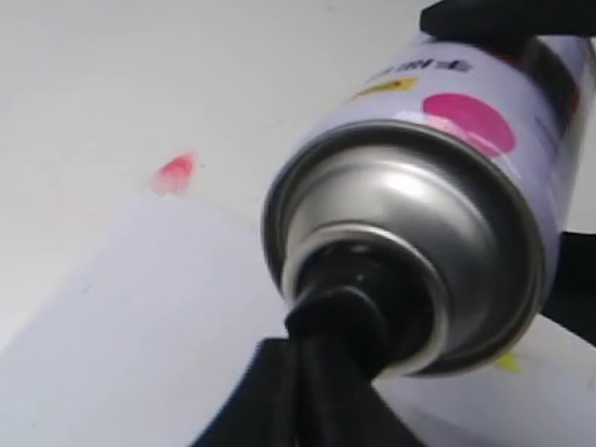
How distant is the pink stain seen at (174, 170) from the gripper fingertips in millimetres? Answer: 200 millimeters.
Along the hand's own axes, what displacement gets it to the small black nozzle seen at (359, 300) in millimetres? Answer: Right 9 millimeters / up 19 millimeters / forward 5 millimeters.
